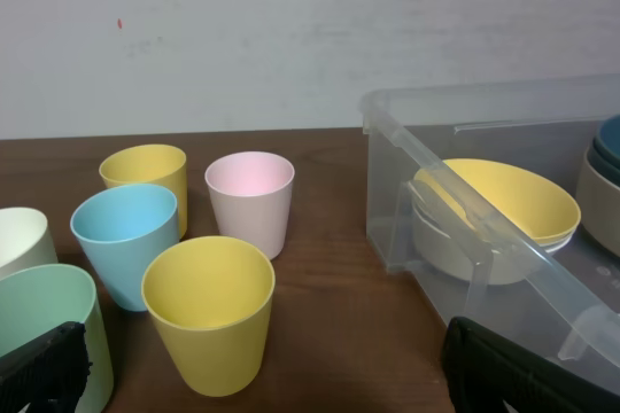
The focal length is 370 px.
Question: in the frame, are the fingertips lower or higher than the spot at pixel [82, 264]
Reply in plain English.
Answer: The fingertips are lower in the frame.

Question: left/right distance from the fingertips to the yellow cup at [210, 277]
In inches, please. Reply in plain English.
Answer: The left/right gap between the gripper fingers and the yellow cup at [210, 277] measures 1.2in to the left.

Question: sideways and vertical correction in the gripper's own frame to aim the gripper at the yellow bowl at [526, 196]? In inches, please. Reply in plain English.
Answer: To center the yellow bowl at [526, 196] on the tool axis, the gripper moves 8.8in to the right and 2.1in down.

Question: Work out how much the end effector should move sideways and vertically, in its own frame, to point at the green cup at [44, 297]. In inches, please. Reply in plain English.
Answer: To line the gripper up with the green cup at [44, 297] in its own frame, it should move 5.3in to the left and 3.2in down.

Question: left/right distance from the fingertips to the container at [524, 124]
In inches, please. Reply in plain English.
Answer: The left/right gap between the gripper fingers and the container at [524, 124] measures 9.9in to the right.

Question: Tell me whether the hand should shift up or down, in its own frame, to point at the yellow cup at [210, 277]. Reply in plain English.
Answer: For pointing at the yellow cup at [210, 277], the required vertical shift in gripper coordinates is down.

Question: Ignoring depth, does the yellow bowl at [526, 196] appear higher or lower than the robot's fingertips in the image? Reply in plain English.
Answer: The yellow bowl at [526, 196] is higher in the image.

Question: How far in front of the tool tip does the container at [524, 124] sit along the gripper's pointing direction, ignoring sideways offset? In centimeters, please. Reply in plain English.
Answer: Counting only the direction the gripper points, the container at [524, 124] is ahead of the jaw tips by 27.5cm.

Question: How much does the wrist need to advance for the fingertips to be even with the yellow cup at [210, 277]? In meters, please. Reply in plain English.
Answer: The approach depth from the fingertips to the yellow cup at [210, 277] is about 0.135m.

